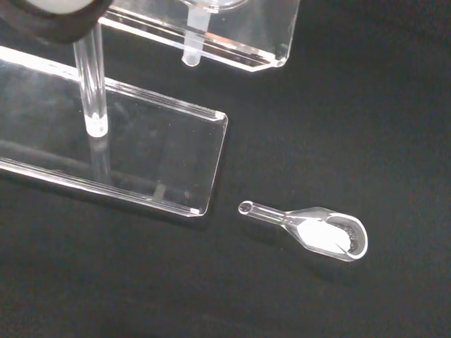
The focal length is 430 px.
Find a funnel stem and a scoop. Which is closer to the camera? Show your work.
Funnel stem: at (192, 44), depth ≈ 17.7 cm
Scoop: at (313, 230), depth ≈ 34.5 cm
Comparison: 17.7 < 34.5
Closer to the camera: funnel stem
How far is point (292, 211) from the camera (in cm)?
34.7
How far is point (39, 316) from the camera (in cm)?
28.6
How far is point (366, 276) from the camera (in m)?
0.349
